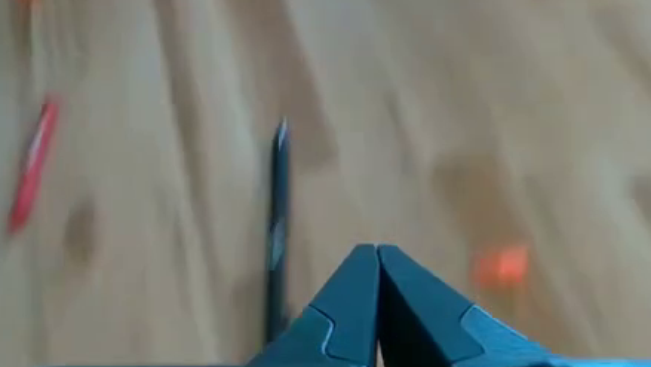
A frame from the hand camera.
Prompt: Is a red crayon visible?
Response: Yep.

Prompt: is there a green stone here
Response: Nope.

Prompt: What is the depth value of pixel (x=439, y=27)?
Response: I'd estimate 11.7 inches.

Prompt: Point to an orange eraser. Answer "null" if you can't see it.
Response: (x=501, y=266)

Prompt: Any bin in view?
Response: Nope.

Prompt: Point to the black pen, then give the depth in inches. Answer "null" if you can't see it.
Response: (x=278, y=217), 10.0 inches

